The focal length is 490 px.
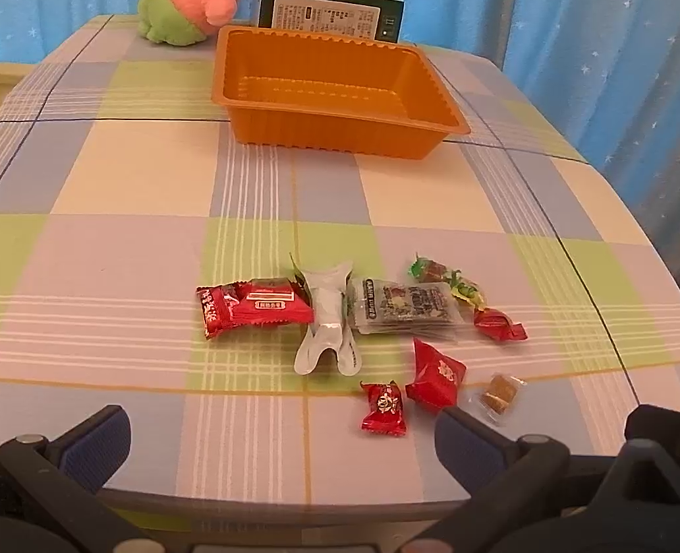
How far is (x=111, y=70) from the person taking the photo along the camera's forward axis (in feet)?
1.960

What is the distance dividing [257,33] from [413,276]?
39.5 centimetres

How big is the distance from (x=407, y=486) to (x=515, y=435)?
0.313 ft

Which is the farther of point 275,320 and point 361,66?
point 361,66

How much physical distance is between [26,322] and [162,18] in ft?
1.792

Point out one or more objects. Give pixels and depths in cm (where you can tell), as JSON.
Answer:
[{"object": "red square packet", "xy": [435, 371], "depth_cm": 31.8}, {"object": "white pouch", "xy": [328, 318], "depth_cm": 34.0}, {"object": "red bar", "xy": [254, 307], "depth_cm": 31.7}, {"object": "small red candy", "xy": [383, 409], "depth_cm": 30.4}, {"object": "table", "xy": [85, 203], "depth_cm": 40.4}, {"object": "clear printed packet", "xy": [403, 307]}]

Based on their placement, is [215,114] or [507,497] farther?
[215,114]

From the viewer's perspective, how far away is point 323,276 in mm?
369

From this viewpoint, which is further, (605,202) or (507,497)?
(605,202)

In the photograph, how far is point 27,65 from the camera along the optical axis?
96.0 centimetres

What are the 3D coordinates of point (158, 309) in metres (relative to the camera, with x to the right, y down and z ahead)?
(-0.132, 0.024, 0.343)

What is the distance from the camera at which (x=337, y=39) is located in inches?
23.84

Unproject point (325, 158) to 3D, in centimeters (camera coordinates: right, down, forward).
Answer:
(-1.5, -12.7, 52.3)

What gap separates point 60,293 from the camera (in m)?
0.331

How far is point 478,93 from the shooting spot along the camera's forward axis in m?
0.762

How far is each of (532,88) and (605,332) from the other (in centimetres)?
83.3

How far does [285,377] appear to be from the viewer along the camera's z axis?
0.325 meters

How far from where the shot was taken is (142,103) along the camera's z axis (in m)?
0.542
